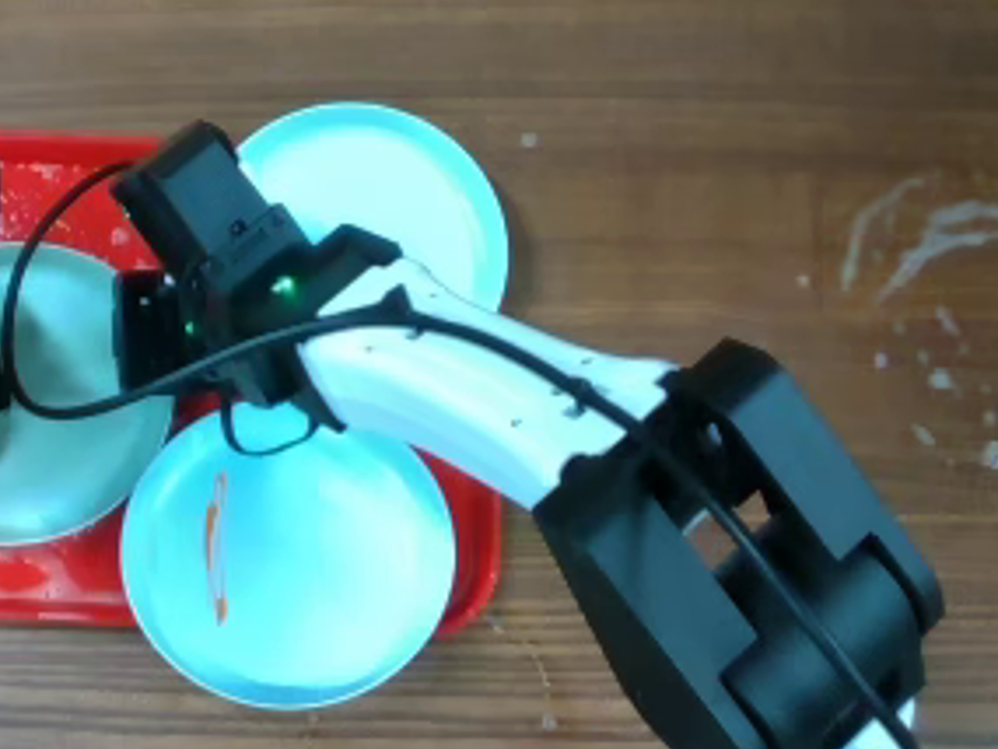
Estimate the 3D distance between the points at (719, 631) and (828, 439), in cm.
7.2
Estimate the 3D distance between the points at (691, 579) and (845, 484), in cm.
6.2
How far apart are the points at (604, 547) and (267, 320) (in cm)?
22.4
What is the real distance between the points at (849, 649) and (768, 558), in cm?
3.8
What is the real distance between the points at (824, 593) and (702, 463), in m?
0.058
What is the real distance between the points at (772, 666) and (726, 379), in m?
0.092
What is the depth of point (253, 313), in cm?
68.4
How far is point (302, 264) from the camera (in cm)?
69.6
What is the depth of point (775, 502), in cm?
55.5
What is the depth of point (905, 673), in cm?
53.6
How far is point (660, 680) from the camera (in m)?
0.517
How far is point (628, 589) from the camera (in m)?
0.494
